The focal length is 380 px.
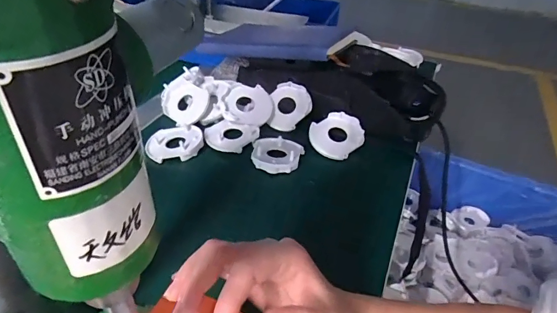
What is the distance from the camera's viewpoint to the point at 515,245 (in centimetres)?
72.9

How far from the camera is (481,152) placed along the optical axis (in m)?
1.07

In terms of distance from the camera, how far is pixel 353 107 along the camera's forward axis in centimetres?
52.7

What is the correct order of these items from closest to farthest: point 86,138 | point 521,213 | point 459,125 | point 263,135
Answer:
point 86,138 → point 263,135 → point 521,213 → point 459,125

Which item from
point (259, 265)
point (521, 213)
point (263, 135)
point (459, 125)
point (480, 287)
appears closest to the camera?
point (259, 265)

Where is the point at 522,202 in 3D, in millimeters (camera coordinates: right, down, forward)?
(481, 90, 751)

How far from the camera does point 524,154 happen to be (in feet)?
3.51

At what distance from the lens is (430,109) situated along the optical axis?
1.793 ft

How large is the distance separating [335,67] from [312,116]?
7.2 cm

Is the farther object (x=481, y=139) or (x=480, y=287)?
(x=481, y=139)

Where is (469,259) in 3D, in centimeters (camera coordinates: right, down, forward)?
(35.9, 19.4, 71.7)

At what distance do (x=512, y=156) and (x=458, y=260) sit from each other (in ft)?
1.71

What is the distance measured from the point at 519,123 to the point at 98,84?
1.14 metres

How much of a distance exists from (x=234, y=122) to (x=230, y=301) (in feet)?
1.06

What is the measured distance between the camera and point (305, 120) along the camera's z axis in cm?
53.5

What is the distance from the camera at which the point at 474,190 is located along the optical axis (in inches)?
30.60

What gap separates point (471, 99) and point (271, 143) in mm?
724

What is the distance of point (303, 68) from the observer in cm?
53.0

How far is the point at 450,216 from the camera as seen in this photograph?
0.81 m

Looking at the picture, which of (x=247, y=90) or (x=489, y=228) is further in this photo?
(x=489, y=228)

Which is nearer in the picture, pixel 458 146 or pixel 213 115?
pixel 213 115

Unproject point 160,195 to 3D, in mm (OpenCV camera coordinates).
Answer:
(-145, 48, 465)

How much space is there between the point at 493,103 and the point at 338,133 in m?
0.68
